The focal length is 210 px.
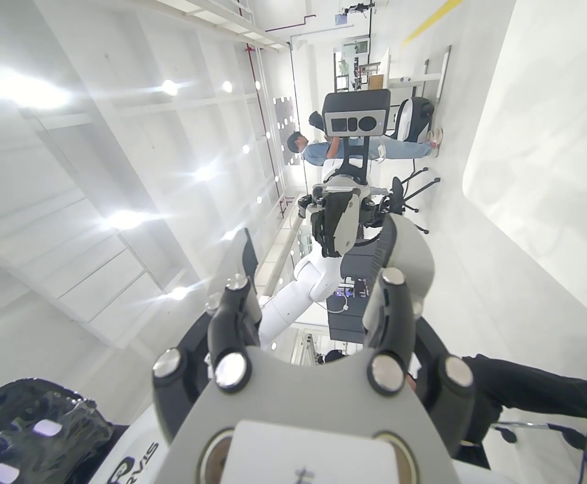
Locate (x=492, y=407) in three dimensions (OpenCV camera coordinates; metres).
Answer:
(0.599, 0.600, 0.675)

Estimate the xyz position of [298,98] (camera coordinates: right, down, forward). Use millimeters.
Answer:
(-394, -3937, 6268)

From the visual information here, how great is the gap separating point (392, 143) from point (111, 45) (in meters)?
4.116

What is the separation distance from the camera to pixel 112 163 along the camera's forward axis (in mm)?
3084

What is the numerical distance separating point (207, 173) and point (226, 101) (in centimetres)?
184.8

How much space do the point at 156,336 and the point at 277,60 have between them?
741.1 centimetres

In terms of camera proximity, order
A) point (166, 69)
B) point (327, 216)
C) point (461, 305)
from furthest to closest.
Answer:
point (166, 69), point (461, 305), point (327, 216)

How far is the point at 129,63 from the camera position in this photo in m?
3.077

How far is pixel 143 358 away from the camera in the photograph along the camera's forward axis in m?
3.375

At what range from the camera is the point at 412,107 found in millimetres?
2378

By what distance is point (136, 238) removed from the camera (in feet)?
10.940

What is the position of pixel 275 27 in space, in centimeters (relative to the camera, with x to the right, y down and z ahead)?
(-98.3, -553.1, 570.4)

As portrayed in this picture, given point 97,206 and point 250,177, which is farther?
point 250,177

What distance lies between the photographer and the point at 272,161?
6786mm

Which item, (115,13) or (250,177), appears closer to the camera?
(115,13)

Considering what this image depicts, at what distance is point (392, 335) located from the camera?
66mm

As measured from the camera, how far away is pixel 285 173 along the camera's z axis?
23.623 ft

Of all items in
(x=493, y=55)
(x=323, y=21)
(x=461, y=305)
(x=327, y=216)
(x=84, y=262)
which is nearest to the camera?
(x=327, y=216)

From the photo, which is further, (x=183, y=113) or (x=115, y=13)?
(x=183, y=113)

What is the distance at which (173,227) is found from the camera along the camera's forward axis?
371.1 cm

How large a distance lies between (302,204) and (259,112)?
22.796 ft

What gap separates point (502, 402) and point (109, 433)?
3.485 feet

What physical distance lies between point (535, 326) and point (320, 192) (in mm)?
1546
